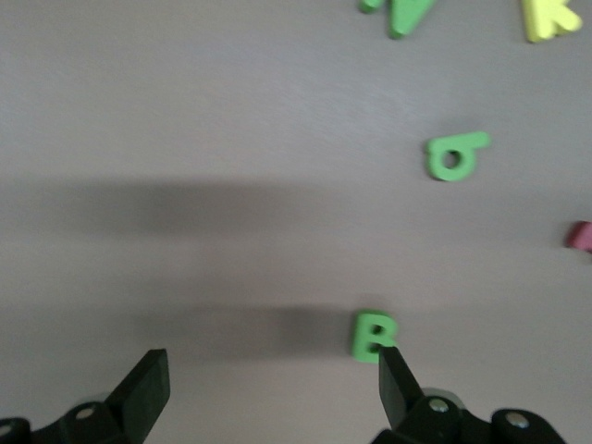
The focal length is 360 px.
Query: Do you know how far the fingertips are from the small green letter seen at (375, 330) (millimeters)? Answer in a sentence.
Result: The fingertips are 77mm from the small green letter seen at (375, 330).
